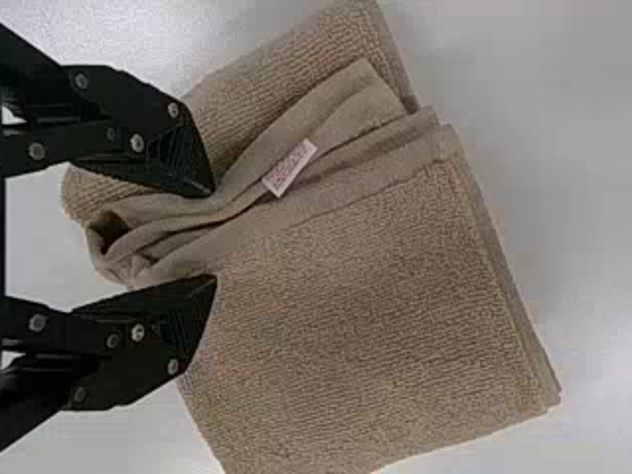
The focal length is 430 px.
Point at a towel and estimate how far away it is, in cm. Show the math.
Location: (364, 315)
Opposite edges: (202, 79), (427, 449)
Apparent size = √((427 - 202)² + (449 - 79)²) = 433 px
Actual size ≈ 21.6 cm
Depth = focal length × actual size / apparent size = 430 × 21.6 / 433 = 21.5 cm
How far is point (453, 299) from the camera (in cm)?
20.6
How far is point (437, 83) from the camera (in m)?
0.222
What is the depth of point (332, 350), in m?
0.217
